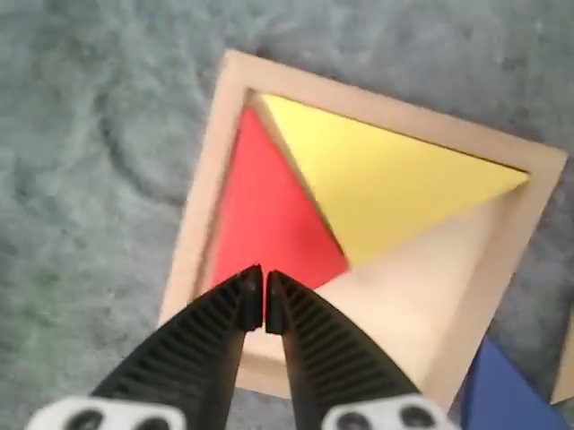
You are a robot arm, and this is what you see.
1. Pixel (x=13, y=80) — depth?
0.146 metres
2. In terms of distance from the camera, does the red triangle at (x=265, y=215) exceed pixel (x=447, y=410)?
No
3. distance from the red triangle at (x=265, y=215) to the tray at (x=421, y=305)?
0.074 metres
